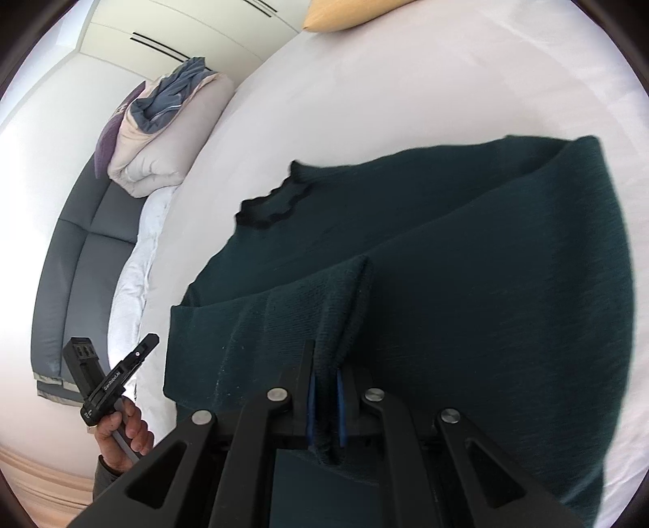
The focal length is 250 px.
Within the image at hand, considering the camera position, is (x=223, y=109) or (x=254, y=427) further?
(x=223, y=109)

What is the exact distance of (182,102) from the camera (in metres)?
0.776

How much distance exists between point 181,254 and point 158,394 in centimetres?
33.2

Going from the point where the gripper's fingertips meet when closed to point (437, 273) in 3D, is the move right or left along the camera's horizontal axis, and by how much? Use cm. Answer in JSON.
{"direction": "right", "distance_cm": 4.7}

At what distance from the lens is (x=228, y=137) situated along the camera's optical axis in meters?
0.591

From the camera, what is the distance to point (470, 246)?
9.2 cm

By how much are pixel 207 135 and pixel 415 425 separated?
1.283 m

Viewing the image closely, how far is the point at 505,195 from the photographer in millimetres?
85

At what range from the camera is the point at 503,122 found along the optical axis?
0.351 ft

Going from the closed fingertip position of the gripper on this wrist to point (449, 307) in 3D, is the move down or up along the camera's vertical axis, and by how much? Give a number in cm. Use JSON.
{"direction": "up", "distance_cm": 2.6}

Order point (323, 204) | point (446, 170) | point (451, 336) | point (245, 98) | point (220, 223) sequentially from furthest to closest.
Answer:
point (245, 98) > point (220, 223) > point (323, 204) > point (446, 170) > point (451, 336)

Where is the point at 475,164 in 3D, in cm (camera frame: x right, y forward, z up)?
(7.9, 10.4, 6.1)

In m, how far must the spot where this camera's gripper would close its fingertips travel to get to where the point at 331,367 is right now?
0.033

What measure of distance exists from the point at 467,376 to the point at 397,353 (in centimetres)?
3.3

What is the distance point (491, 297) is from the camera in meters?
0.082

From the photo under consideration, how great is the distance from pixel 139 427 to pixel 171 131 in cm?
112.3

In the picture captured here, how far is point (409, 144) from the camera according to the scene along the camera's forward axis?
0.515 feet

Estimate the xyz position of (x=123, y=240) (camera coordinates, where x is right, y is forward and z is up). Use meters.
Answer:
(-1.225, 1.140, 0.245)

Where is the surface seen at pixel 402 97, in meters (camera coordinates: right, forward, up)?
(0.071, 0.176, 0.168)

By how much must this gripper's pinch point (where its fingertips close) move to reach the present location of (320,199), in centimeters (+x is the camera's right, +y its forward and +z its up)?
(-0.4, 4.1, 9.4)

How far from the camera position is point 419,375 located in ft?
0.306

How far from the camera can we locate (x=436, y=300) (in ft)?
0.319

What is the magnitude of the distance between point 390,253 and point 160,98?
1.226 meters

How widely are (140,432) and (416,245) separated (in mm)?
478

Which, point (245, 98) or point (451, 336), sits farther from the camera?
point (245, 98)

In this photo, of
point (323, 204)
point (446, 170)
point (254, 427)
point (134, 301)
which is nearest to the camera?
point (254, 427)

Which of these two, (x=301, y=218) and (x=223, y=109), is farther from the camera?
(x=223, y=109)
